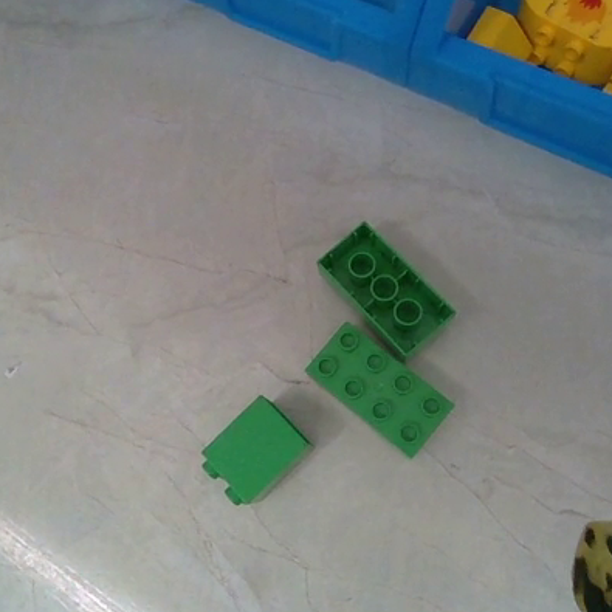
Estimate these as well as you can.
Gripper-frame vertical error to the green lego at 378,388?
7.6 centimeters down

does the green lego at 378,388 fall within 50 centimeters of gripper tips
yes

